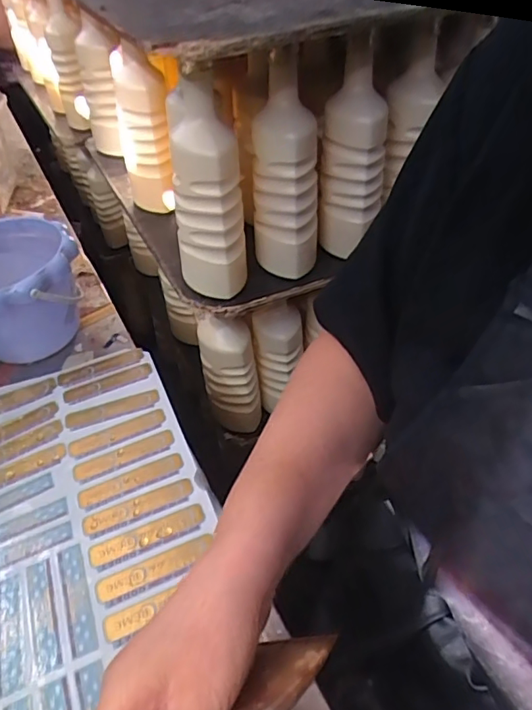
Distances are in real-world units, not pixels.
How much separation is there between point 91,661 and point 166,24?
48.2 cm

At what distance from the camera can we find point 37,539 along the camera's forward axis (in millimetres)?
430

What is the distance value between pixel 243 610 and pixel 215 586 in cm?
1.8

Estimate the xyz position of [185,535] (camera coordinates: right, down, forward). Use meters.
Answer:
(-0.065, 0.145, 0.421)

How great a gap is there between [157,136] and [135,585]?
1.804 feet

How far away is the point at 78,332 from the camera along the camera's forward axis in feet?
1.989

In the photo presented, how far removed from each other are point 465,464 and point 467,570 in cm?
4.9

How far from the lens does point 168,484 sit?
458mm

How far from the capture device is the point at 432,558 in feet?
0.878

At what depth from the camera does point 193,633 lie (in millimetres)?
250

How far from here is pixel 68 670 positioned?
1.176 feet

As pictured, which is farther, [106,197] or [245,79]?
[106,197]

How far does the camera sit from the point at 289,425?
1.172 ft

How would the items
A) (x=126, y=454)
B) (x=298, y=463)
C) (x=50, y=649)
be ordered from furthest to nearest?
(x=126, y=454)
(x=50, y=649)
(x=298, y=463)

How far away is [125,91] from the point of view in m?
0.651

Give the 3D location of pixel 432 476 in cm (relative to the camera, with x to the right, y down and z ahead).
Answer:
(8.6, 6.3, 27.0)

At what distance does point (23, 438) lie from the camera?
0.506 m

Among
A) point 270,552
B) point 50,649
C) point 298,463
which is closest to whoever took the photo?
point 270,552

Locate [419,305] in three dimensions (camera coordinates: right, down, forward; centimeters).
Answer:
(8.5, -2.7, 28.9)

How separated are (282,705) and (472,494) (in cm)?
13.0

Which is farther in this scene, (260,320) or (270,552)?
(260,320)

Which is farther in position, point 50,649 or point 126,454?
point 126,454

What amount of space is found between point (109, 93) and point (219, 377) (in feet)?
1.682
